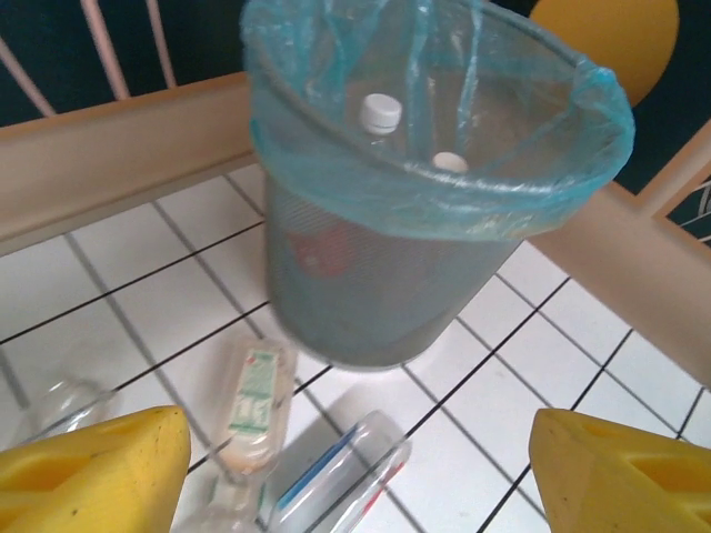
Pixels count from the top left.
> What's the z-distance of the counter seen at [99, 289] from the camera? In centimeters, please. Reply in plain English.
The distance between the lens and the counter seen at [99, 289] is 45.0cm.
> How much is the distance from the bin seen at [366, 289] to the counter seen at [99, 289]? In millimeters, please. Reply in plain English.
A straight line from the bin seen at [366, 289] to the counter seen at [99, 289] would be 299mm long.
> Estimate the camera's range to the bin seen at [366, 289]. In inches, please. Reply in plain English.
The distance between the lens and the bin seen at [366, 289] is 12.8in.
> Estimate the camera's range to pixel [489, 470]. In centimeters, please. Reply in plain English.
The camera is separated from pixel [489, 470] by 42.0cm.
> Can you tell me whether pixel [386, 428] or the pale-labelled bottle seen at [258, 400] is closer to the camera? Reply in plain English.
Of pixel [386, 428] and the pale-labelled bottle seen at [258, 400], the shallower in depth is the pale-labelled bottle seen at [258, 400].
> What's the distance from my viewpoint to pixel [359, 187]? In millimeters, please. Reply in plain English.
Seen from the camera, pixel [359, 187] lies at a depth of 239mm.
